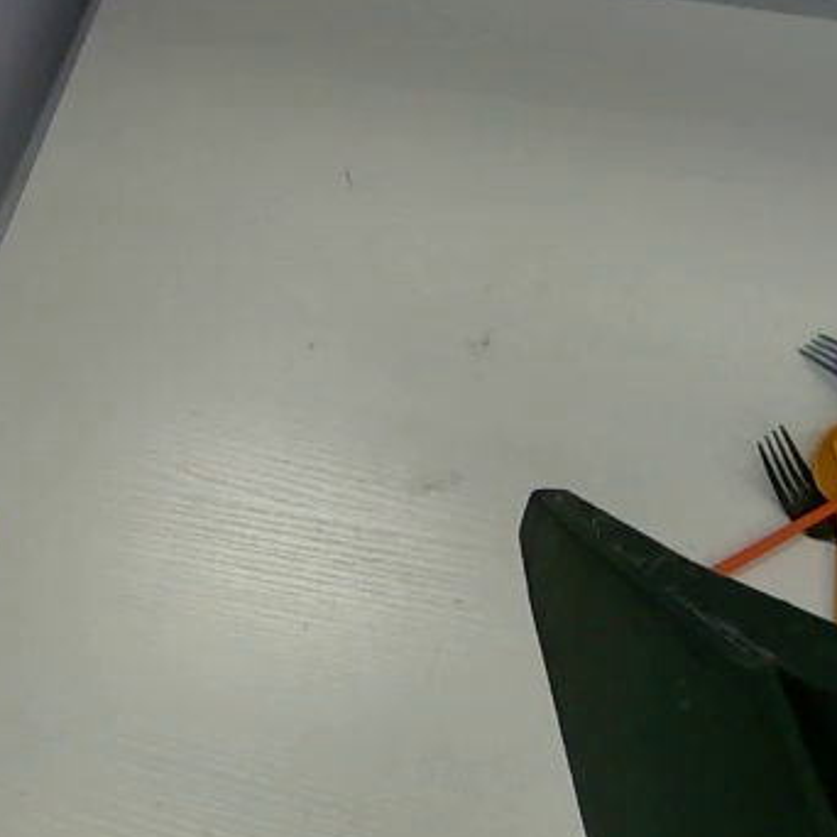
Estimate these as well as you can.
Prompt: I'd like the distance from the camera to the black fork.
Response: 47.7 centimetres

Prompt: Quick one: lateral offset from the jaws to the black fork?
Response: 26.0 centimetres right

